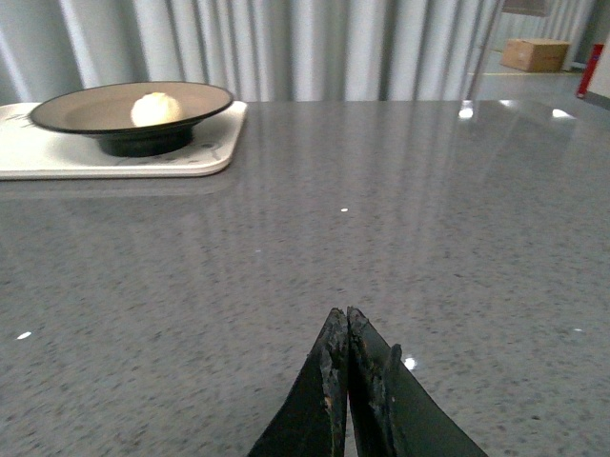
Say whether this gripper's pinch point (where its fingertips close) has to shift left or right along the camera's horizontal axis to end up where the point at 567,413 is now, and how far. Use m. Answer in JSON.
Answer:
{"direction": "right", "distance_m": 0.111}

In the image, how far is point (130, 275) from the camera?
257 mm

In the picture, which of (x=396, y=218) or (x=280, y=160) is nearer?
(x=396, y=218)

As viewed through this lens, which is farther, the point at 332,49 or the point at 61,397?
the point at 332,49

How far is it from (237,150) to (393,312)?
12.13 inches

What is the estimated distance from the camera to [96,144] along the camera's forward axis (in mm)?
467

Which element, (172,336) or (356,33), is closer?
(172,336)

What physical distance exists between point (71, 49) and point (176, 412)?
698 mm

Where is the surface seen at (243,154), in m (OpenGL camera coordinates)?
(-0.074, 0.093, -0.452)

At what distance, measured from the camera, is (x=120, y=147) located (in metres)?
0.422

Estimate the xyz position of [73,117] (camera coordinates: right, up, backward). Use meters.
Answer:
(-0.275, 0.138, -0.447)

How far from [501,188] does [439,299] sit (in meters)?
0.197

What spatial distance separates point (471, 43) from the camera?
0.610m

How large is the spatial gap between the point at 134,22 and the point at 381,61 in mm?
419

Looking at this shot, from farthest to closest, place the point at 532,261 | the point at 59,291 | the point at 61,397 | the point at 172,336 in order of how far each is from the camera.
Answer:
1. the point at 532,261
2. the point at 59,291
3. the point at 172,336
4. the point at 61,397

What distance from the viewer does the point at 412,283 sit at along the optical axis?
250mm

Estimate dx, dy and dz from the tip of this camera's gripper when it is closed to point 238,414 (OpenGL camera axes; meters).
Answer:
(-0.038, -0.059, -0.070)

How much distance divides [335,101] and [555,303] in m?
0.543

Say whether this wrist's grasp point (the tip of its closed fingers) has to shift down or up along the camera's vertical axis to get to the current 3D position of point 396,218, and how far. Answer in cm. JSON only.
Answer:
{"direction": "up", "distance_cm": 3.5}

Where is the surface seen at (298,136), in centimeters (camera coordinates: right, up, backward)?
(-0.9, 13.0, -51.0)

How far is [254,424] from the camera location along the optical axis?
167mm

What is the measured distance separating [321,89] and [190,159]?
33.7 centimetres

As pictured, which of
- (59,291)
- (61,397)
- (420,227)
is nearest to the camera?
(61,397)

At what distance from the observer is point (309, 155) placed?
0.451 meters

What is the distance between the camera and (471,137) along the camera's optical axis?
1.663 ft

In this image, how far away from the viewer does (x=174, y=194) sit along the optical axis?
36.3 cm

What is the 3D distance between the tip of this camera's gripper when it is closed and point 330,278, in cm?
15.4
